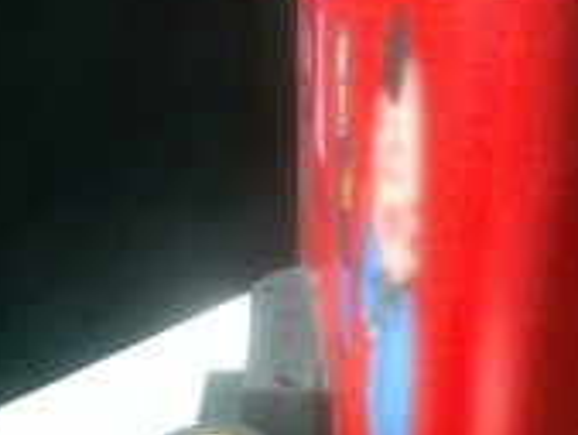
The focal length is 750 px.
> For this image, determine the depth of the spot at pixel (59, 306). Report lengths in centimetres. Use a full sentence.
The estimated depth of the spot at pixel (59, 306) from the camera is 134 cm.
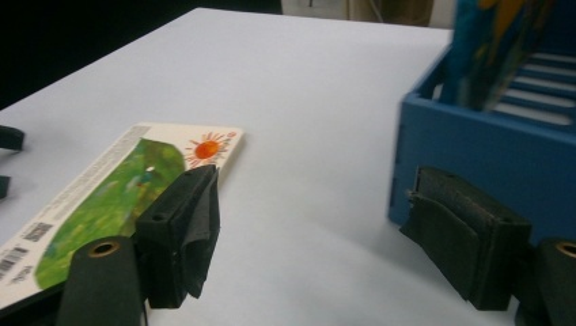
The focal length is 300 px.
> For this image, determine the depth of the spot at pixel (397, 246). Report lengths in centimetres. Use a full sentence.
The estimated depth of the spot at pixel (397, 246) from the camera is 17 cm.
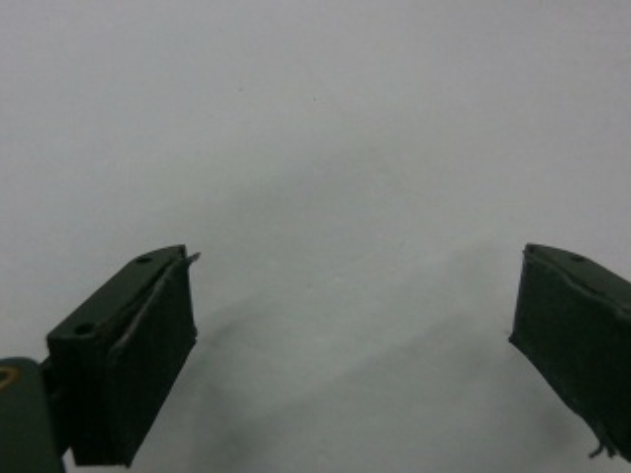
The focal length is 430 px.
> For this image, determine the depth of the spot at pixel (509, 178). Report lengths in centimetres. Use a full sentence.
The estimated depth of the spot at pixel (509, 178) from the camera is 14 cm.
